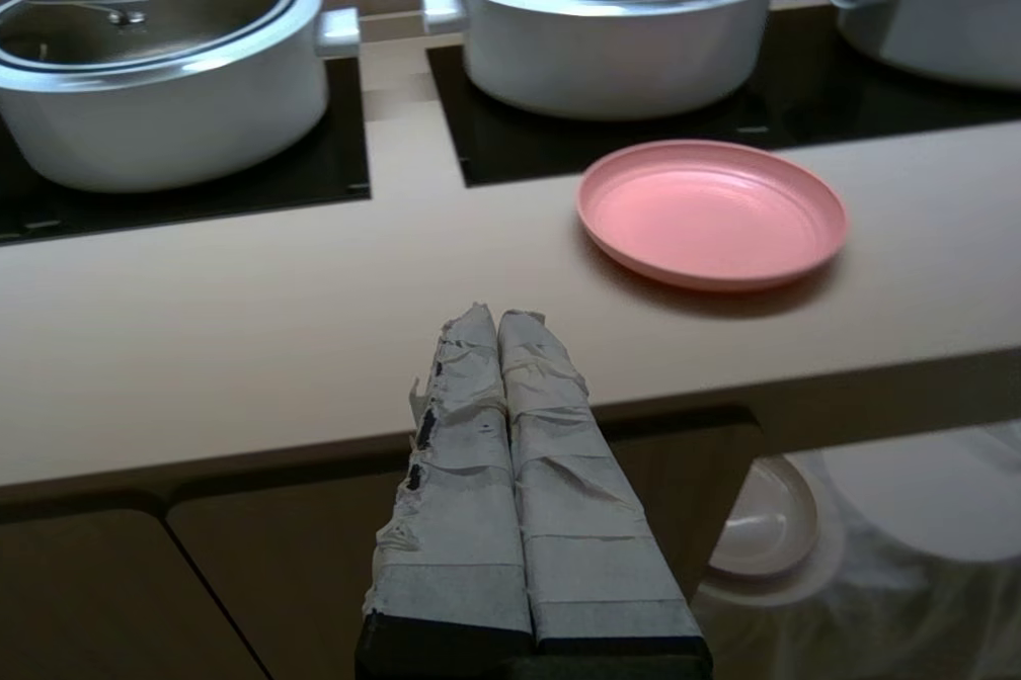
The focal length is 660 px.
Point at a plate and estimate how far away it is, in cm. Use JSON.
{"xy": [711, 210], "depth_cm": 54.0}
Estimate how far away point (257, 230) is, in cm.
55.7
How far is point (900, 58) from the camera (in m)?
0.674
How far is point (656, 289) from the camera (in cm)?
47.4
